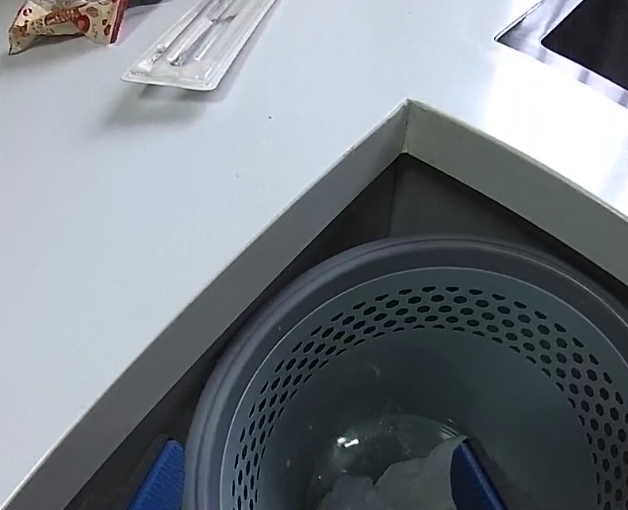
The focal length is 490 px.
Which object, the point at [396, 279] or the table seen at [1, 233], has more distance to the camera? The point at [396, 279] is farther.
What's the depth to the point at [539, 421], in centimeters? Looks like 32.3 centimeters.
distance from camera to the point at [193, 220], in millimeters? 193 millimeters or so.
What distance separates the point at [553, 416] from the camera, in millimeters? Roughly 308 millimeters.
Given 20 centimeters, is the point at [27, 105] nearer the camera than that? no
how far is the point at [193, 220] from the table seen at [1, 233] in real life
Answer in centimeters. Just about 10.0 centimeters.
